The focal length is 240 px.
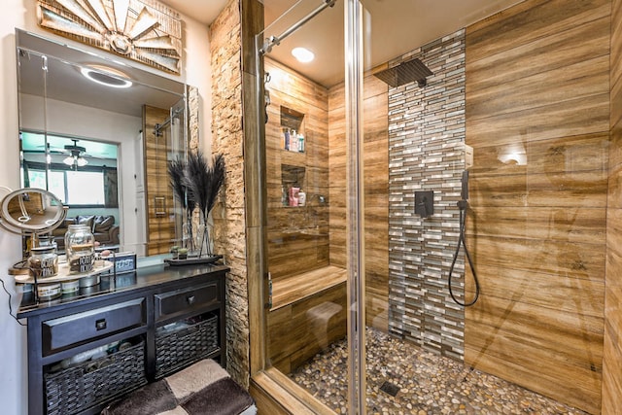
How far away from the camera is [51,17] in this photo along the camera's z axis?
120 centimetres

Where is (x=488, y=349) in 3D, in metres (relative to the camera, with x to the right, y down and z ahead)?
(1.18, 0.95, 1.63)

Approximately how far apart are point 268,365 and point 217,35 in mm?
2220

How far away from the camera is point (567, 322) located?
53.8 inches

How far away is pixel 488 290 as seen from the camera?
64.4 inches

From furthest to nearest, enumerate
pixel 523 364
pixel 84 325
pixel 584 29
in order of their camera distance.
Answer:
pixel 523 364
pixel 584 29
pixel 84 325

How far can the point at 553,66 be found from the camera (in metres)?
1.35

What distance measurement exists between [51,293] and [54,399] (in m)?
0.41

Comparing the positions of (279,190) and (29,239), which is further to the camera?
(279,190)

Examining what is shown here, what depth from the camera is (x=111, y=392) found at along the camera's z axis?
3.62ft

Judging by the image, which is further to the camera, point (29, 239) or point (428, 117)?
point (428, 117)

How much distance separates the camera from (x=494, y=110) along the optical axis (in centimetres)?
155

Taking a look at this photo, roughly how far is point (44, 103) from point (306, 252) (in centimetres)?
179

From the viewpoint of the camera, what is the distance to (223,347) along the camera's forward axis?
149 cm

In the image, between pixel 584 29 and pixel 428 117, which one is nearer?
pixel 584 29

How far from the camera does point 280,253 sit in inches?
73.5

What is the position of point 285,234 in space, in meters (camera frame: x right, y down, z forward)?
(-0.20, 0.22, 1.94)

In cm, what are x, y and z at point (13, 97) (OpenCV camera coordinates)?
(-137, -51, 112)

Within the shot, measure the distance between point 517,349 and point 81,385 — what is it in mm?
2325

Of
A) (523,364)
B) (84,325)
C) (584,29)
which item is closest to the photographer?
(84,325)

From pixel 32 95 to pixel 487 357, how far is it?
297 centimetres

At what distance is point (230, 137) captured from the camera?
1.57m

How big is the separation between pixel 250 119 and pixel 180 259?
0.99m
